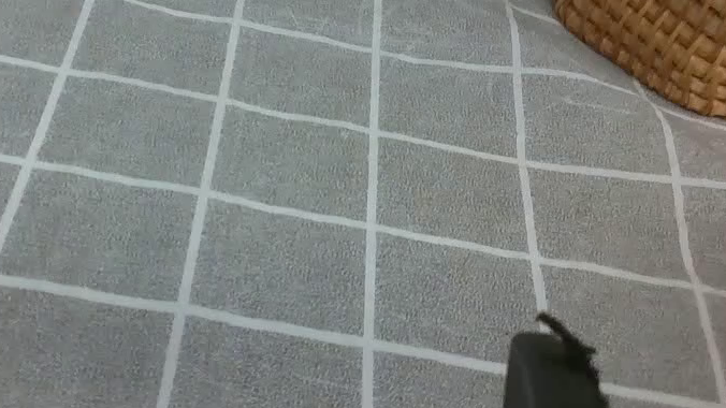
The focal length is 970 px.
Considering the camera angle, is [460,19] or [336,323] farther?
[460,19]

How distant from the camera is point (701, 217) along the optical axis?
0.312 m

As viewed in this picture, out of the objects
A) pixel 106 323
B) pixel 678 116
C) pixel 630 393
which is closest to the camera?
pixel 106 323

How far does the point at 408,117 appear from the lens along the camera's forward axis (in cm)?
31.0

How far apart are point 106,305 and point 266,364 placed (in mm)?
42

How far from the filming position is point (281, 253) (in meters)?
0.259

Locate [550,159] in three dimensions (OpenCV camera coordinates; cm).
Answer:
(5.9, -1.4, 31.3)

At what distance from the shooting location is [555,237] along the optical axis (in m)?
0.290

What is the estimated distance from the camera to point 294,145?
28.9 centimetres

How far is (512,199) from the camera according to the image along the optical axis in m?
0.297

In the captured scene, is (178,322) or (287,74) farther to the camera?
(287,74)

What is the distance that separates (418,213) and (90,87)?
0.104 meters

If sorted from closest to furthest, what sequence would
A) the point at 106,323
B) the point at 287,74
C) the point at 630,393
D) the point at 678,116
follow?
the point at 106,323
the point at 630,393
the point at 287,74
the point at 678,116

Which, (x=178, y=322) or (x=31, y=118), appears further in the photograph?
(x=31, y=118)

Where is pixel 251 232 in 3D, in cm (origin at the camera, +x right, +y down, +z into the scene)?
(-3.0, 0.8, 26.2)

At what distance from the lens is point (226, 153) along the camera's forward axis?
0.916 ft

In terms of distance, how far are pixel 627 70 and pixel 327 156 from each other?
0.130m

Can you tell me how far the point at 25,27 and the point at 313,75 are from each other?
92 millimetres

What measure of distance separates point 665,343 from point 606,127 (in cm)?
8.5

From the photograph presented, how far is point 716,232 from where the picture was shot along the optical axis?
309 millimetres

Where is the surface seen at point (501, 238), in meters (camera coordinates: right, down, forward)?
(0.039, 0.010, 0.285)

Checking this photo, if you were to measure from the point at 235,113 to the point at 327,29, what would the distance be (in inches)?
2.24

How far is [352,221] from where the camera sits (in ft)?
0.900
